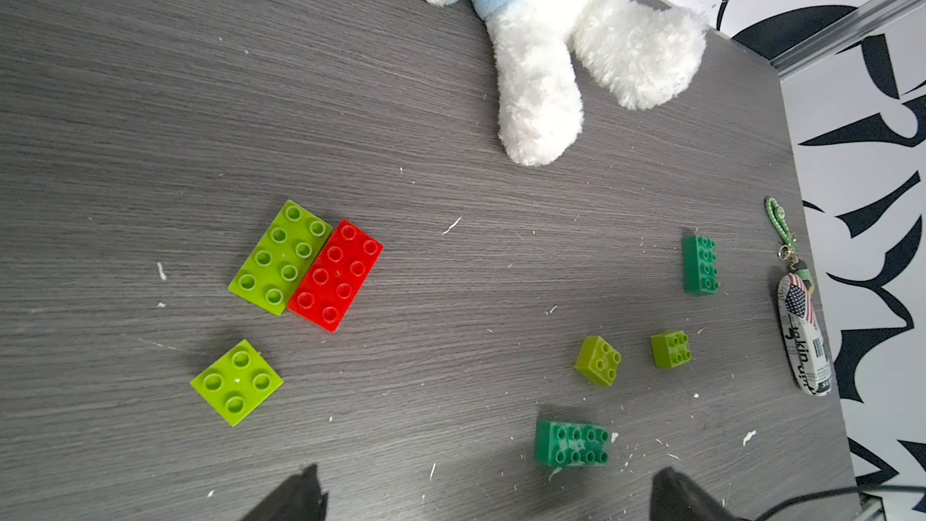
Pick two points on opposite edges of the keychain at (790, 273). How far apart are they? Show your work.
Physical span ≈ 27.8 cm
Opposite edges: (776, 200), (815, 394)
Span in the image = sqrt((815 - 776)^2 + (394 - 200)^2) = 198 px
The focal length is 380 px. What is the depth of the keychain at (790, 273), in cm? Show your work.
Depth = focal length * physical span / span in the image = 380 * 27.8 / 198 = 53.4 cm
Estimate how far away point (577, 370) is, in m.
0.347
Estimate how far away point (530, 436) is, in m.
0.315
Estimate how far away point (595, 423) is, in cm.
35.1
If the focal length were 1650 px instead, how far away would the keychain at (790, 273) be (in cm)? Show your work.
Depth = focal length * physical span / span in the image = 1650 * 27.8 / 198 = 231.7 cm
